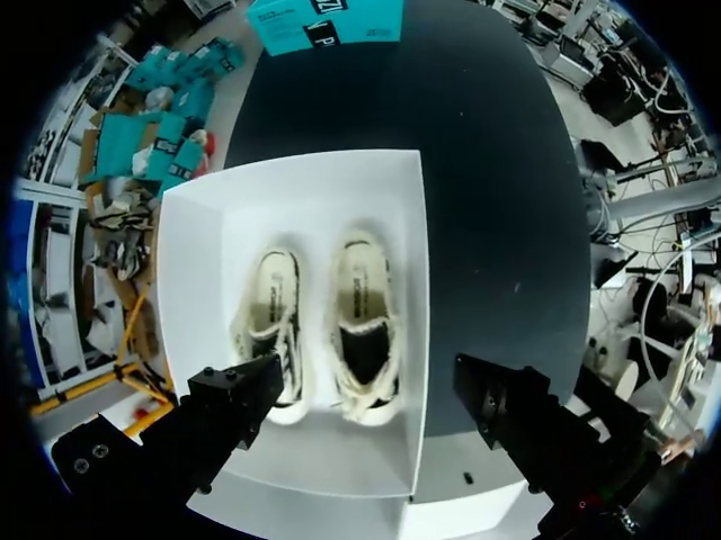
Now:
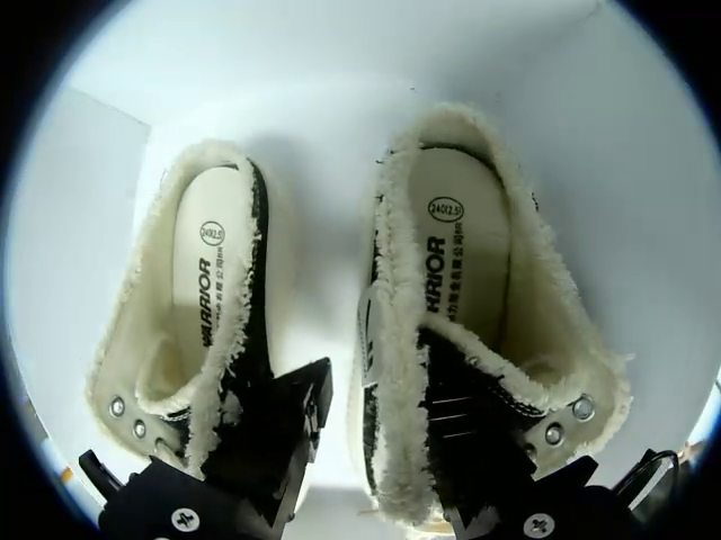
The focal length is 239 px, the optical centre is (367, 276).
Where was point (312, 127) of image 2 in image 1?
[309, 227]
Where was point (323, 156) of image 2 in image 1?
[315, 241]
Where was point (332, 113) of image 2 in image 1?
[317, 219]
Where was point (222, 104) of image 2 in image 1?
[266, 209]
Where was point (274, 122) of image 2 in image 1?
[293, 223]
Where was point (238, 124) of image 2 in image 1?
[276, 223]
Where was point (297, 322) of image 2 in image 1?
[307, 308]
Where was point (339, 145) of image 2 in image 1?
[321, 236]
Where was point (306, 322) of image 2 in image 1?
[310, 308]
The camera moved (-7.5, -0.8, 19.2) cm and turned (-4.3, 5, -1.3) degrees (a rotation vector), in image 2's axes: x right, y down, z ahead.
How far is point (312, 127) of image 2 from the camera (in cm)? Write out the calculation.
Match in image 1: (309, 227)
Lens distortion: too large to triangulate
Estimated depth ≈ 11.7 cm
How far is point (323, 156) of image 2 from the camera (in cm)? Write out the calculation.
Match in image 1: (315, 241)
Lens distortion: too large to triangulate
Estimated depth ≈ 12.0 cm
